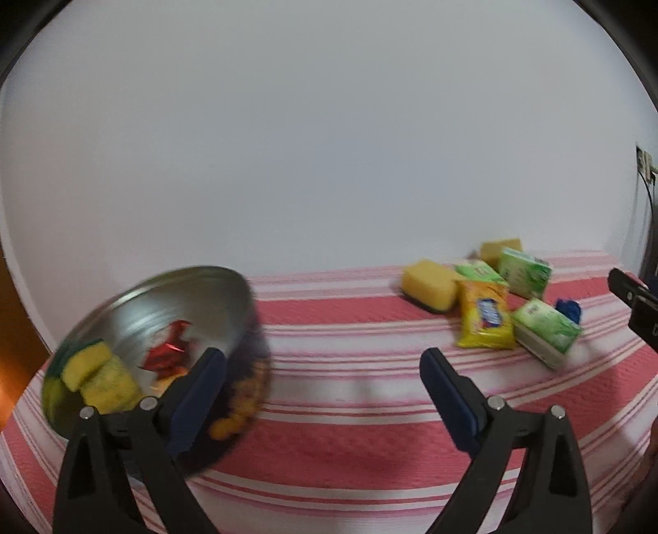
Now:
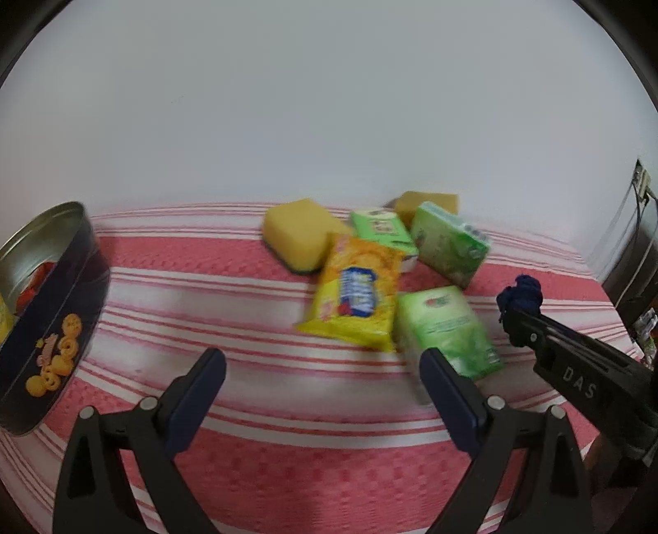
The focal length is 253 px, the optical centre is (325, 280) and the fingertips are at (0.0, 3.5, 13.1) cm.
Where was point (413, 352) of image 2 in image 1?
[535, 342]
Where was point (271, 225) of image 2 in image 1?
[411, 280]
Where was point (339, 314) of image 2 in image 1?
[484, 328]
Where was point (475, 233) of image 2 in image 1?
[540, 261]
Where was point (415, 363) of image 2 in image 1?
[537, 348]
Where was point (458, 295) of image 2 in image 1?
[542, 303]
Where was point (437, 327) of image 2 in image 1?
[542, 323]
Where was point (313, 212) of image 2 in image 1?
[436, 267]
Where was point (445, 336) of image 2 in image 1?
[548, 327]
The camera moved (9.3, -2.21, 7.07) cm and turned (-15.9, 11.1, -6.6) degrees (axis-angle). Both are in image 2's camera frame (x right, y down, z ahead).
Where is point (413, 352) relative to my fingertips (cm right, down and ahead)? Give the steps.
In image 1: (535, 342)
Lens distortion: too large to triangulate
Depth by eye ≈ 14.5 cm
Right of the camera ≈ 5.5 cm
Down from the camera ≈ 4.5 cm
Offset = (right, down, depth) - fingertips = (5.5, 4.5, 14.5) - (0.0, 3.5, 13.1) = (5.5, 1.0, 1.4) cm
If I closed now, would that point be between the fingertips? no
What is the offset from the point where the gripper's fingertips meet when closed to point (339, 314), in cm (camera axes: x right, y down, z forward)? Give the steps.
In image 1: (484, 328)
Lens distortion: too large to triangulate
Depth by eye ≈ 15.5 cm
Right of the camera = (x - centre x) * depth / focal length = (339 - 325) * 15.5 / 253 = 0.9 cm
Down from the camera = (y - centre y) * depth / focal length = (314 - 280) * 15.5 / 253 = 2.1 cm
Offset = (right, down, depth) - fingertips = (0.9, 2.1, 15.5) - (0.0, 3.5, 13.1) = (0.9, -1.4, 2.4) cm
If I closed now, would that point be between the fingertips? no
